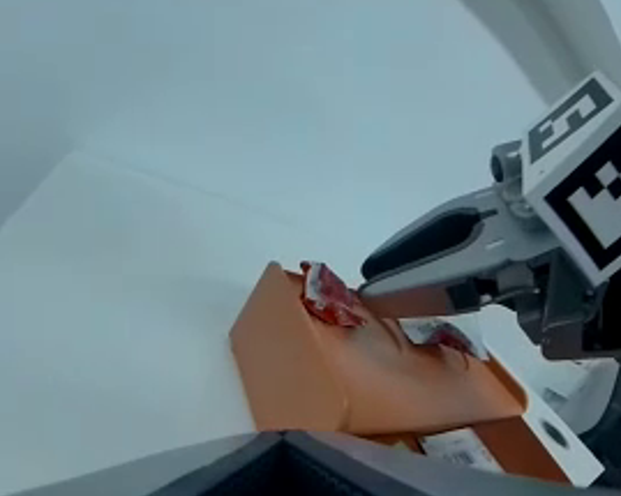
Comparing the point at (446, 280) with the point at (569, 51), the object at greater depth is the point at (569, 51).
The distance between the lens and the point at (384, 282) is 23cm.
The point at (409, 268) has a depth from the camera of 23cm.
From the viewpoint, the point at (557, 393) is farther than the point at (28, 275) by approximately 154cm.
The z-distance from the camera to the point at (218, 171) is 60cm.
